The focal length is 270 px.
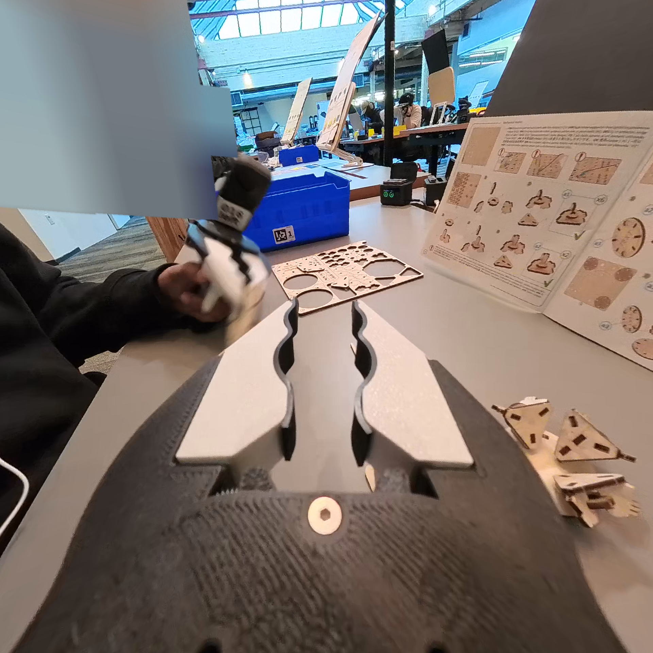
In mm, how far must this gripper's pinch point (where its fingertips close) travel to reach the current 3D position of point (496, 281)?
259

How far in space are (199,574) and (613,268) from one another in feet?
1.09

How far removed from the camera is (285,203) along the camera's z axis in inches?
19.69

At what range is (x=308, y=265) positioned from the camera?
18.07 inches

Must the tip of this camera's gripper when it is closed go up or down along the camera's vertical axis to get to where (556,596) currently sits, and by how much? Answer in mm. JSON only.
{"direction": "down", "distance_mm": 58}

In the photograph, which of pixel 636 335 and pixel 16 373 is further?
pixel 16 373

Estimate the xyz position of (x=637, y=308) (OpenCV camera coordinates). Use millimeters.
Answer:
(247, -14, 217)

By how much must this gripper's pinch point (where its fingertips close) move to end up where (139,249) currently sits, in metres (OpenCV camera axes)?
(-2.371, -0.961, 3.316)

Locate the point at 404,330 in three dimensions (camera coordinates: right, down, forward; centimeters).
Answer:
(8.4, 0.4, 29.2)

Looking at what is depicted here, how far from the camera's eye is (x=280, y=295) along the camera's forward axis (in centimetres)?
39.5

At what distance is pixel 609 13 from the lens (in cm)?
25.5

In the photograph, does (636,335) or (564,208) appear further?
(564,208)

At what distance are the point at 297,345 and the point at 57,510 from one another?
0.703ft

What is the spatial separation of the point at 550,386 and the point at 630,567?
0.11 meters

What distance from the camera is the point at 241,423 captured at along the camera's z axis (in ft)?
0.23

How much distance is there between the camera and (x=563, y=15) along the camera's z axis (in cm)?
29.1

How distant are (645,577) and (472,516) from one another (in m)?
0.16

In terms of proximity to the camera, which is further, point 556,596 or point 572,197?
point 572,197

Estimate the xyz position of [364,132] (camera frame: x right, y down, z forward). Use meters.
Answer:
(0.596, -3.049, 4.305)

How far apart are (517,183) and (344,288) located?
0.22m

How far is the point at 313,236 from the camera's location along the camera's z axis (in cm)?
55.3

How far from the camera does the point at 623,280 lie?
224 mm

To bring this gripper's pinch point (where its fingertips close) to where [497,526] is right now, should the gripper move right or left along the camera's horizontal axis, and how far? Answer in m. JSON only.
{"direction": "right", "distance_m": 0.032}

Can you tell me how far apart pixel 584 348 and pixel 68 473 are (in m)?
0.43

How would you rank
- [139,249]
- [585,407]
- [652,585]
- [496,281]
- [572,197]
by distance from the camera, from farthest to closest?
[139,249], [496,281], [572,197], [585,407], [652,585]

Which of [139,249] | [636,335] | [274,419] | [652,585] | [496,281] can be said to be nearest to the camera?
[274,419]

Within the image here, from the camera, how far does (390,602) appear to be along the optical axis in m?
0.04
